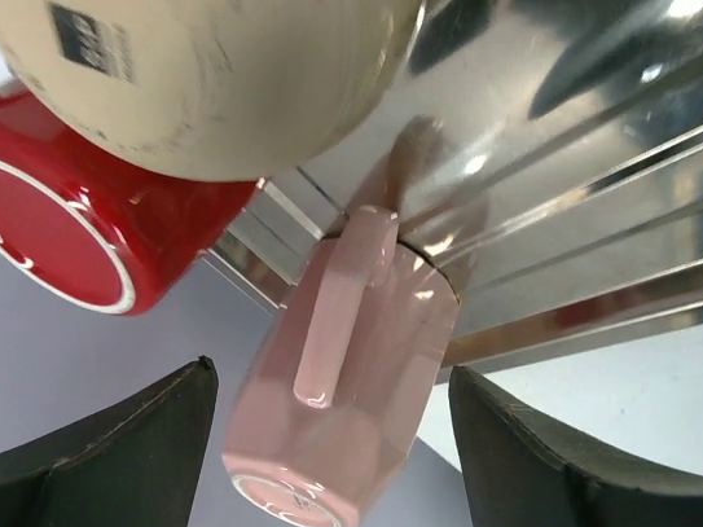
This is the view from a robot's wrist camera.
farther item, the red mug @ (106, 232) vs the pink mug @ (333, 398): pink mug
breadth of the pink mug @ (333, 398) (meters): 0.069
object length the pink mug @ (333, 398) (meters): 0.123
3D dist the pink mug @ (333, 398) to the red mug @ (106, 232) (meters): 0.090
